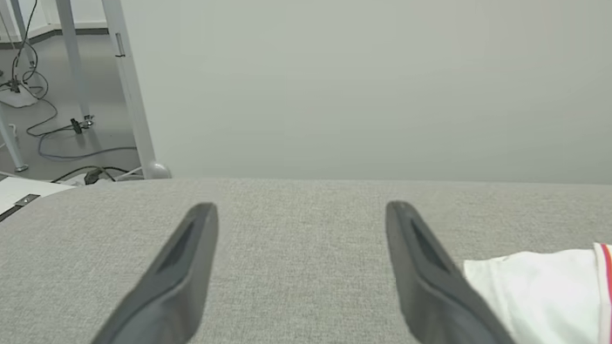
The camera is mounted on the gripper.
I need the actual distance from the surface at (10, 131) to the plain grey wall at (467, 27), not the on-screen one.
I get 1223 millimetres.
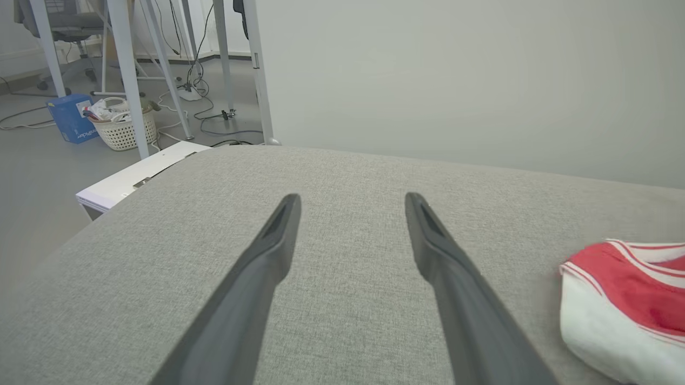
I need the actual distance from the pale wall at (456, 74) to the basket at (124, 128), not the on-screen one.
I get 1284 millimetres.
